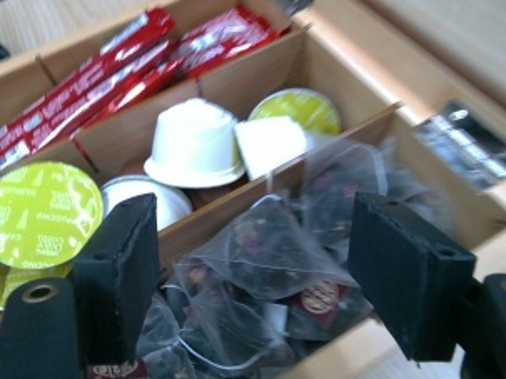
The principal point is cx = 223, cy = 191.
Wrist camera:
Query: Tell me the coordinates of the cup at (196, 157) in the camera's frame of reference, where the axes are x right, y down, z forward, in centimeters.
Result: (-1.3, -1.6, 17.1)
